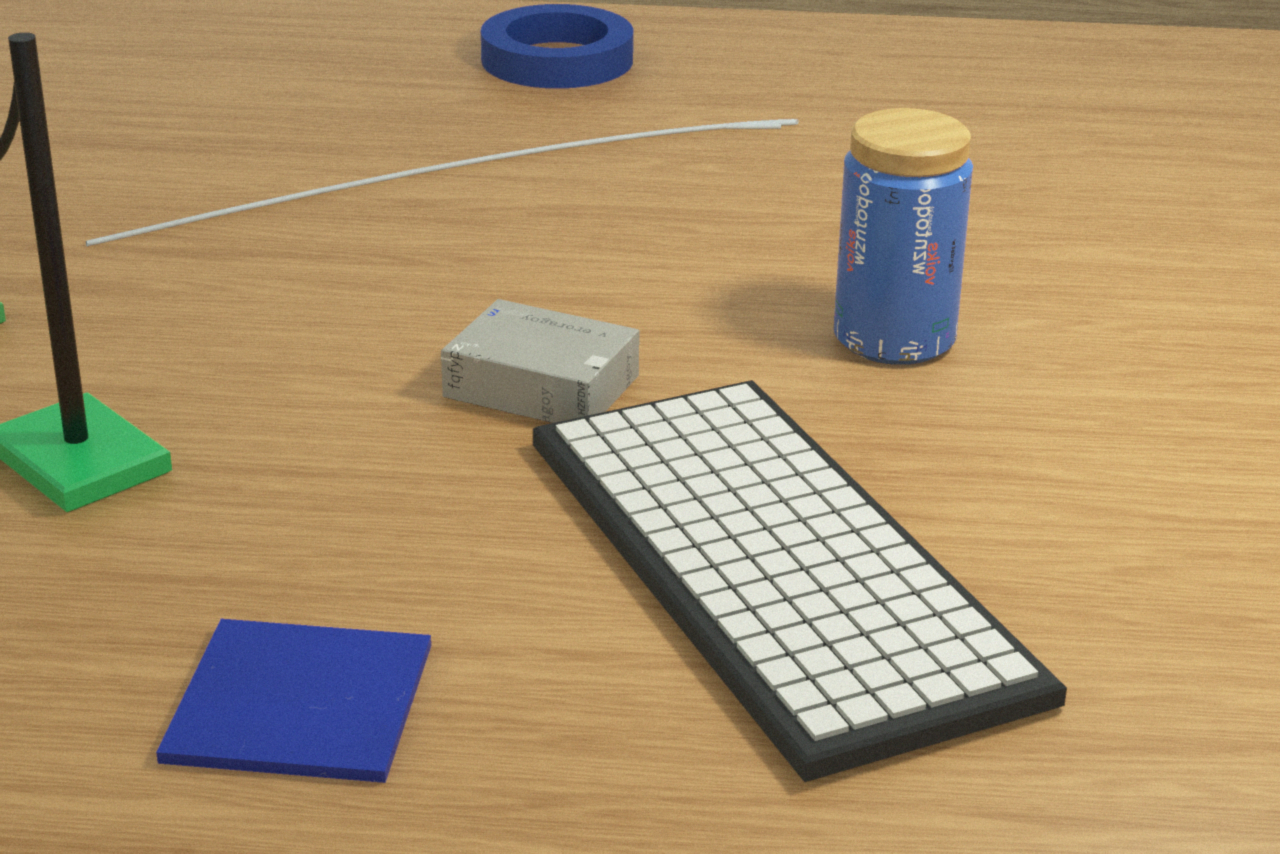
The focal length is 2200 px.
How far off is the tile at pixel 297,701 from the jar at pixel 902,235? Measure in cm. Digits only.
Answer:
44
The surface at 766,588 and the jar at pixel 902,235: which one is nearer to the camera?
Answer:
surface at 766,588
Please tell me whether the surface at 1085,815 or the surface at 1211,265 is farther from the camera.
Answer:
surface at 1211,265
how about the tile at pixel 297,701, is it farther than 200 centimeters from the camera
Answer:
No
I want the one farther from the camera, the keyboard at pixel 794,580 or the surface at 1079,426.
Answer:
surface at 1079,426
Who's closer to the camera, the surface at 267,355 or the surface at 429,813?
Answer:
surface at 429,813
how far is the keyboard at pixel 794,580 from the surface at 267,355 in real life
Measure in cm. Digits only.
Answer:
37
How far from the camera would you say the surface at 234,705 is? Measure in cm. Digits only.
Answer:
96
